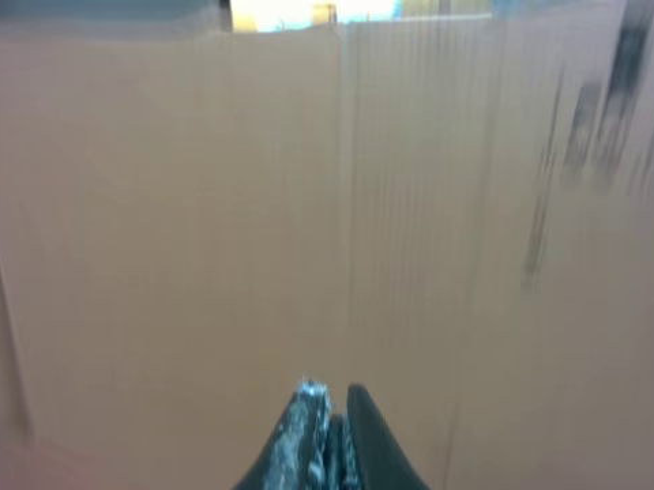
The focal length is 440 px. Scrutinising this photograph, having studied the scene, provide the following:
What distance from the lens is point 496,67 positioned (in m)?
0.376

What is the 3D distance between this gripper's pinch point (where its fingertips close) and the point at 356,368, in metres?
0.431

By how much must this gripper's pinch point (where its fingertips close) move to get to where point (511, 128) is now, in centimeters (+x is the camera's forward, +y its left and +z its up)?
(28.8, -16.0, 13.7)

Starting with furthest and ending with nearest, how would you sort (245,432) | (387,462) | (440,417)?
(245,432) → (440,417) → (387,462)

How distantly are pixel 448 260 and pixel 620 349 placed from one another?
0.551 feet

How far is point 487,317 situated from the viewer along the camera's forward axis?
430 mm

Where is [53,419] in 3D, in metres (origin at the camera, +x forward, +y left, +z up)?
(0.822, 0.500, -0.321)

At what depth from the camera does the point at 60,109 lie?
0.608 m

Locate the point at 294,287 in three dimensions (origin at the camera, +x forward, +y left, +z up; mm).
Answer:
(520, 37, -50)

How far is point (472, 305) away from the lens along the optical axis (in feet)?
1.421

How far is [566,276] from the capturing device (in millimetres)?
388

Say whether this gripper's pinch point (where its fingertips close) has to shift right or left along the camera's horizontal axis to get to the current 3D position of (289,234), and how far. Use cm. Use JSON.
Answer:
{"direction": "left", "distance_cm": 4.5}

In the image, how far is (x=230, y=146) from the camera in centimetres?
50.8

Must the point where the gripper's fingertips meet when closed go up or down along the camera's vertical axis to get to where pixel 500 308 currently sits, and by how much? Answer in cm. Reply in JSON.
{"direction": "down", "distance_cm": 2.7}

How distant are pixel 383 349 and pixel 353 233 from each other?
0.134 meters

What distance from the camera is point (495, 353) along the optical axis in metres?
0.433

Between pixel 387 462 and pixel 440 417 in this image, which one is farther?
pixel 440 417

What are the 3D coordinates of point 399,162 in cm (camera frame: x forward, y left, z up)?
(43.2, -7.2, 8.1)

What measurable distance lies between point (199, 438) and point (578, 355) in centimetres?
52.6

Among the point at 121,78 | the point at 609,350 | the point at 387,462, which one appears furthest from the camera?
the point at 121,78

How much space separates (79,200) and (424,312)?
1.661 feet

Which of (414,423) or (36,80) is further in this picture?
(36,80)

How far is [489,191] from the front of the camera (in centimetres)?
40.2

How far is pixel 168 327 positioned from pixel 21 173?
0.332m

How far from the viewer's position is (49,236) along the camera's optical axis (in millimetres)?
687

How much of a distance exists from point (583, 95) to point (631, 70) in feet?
0.121

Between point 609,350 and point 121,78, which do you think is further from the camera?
point 121,78
